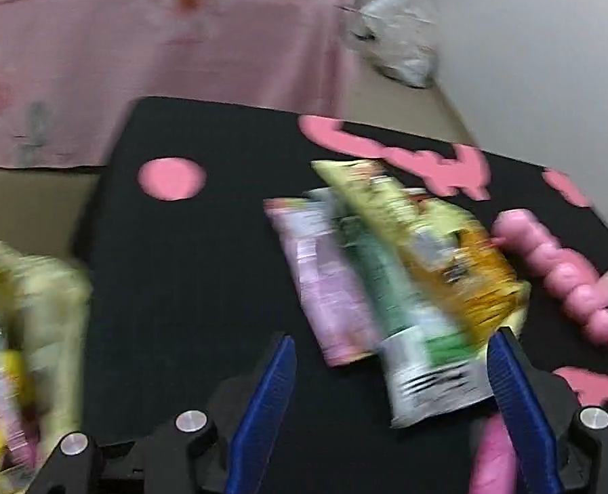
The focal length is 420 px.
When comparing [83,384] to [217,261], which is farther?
[217,261]

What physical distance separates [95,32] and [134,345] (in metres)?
0.406

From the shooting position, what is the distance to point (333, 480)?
16.3 centimetres

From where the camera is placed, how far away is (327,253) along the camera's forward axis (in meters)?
0.234

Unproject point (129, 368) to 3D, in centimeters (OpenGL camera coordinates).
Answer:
(-8.4, -5.5, -17.7)

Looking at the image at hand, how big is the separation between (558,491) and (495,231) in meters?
0.285

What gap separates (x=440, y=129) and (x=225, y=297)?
4.889 feet

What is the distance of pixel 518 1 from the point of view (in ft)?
3.708

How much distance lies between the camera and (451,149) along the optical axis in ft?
1.390

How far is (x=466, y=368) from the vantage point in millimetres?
189

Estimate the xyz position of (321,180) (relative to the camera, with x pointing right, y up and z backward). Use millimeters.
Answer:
(13, 50, -315)

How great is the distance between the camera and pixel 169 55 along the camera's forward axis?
439 mm

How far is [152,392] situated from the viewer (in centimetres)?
17.2

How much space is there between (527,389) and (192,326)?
0.161 metres

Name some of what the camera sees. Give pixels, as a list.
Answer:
- clear plastic bag [400,31]
- pink sausage-like string [563,275]

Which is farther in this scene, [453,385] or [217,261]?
[217,261]

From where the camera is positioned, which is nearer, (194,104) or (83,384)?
(83,384)

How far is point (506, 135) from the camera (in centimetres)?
122.6
